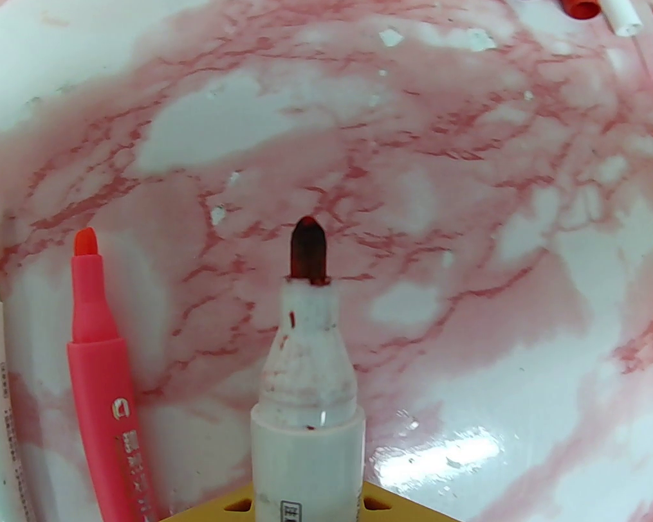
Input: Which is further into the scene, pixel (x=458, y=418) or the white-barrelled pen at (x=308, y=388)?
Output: Pixel (x=458, y=418)
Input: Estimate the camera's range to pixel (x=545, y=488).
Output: Approx. 11.0 centimeters
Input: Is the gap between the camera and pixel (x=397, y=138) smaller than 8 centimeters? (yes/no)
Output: No
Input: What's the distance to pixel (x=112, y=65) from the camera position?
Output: Approx. 10.0 centimeters
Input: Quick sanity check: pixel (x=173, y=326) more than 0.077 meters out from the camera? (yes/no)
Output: Yes
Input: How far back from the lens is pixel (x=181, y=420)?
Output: Approx. 9.7 centimeters
